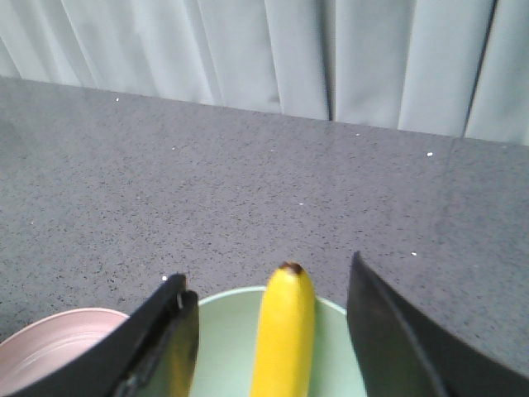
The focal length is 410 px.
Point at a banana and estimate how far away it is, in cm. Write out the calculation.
Position in the image: (285, 332)
Endpoints: (258, 328), (313, 334)
Span in the image = √((313 - 258)² + (334 - 328)²) = 55 px
Real span ≈ 2.7 cm
Distance = focal length × real span / span in the image = 410 × 2.7 / 55 = 20.1 cm
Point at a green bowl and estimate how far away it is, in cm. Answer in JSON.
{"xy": [228, 314], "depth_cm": 31.8}
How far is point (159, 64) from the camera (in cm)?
75.4
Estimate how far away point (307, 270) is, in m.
0.443
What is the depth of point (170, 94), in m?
0.794
